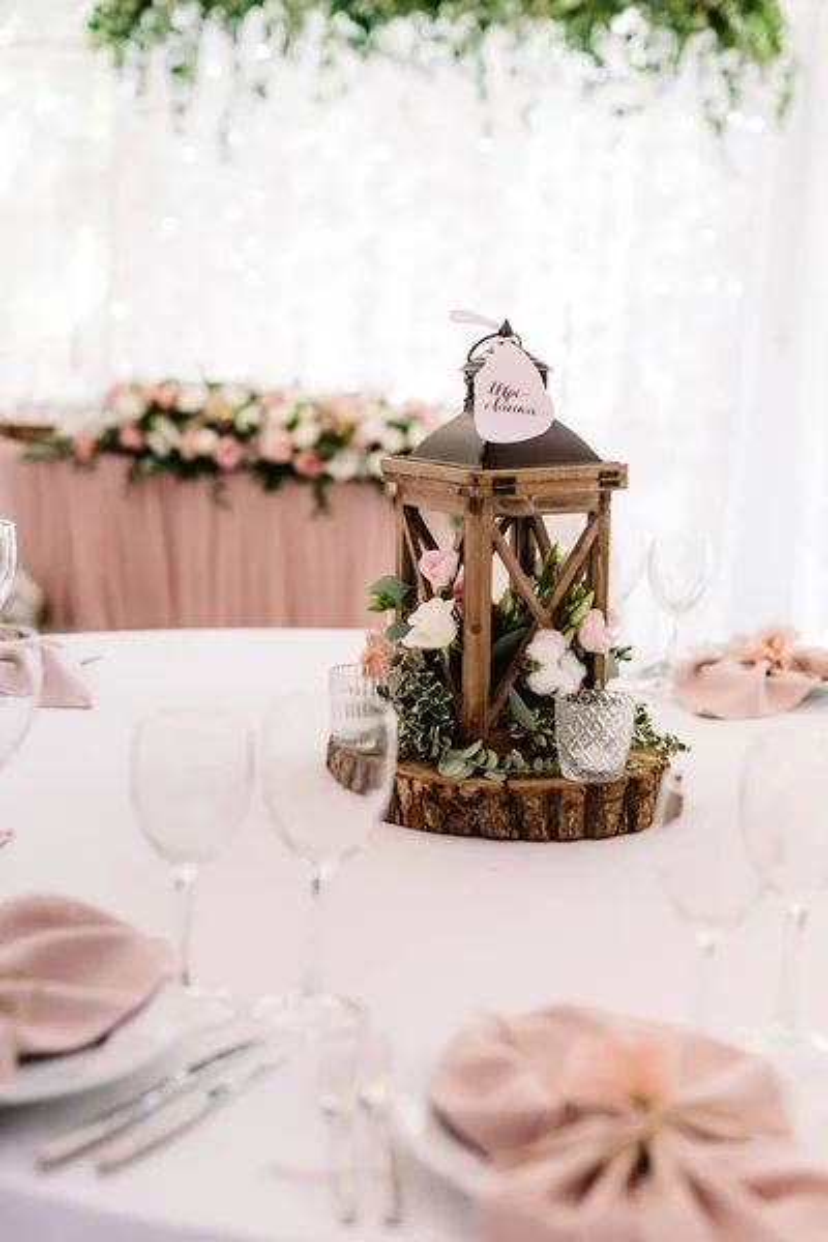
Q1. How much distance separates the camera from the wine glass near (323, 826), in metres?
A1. 1.46 m

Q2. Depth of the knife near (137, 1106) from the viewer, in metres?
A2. 1.35 m

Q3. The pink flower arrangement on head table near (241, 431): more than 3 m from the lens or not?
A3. yes

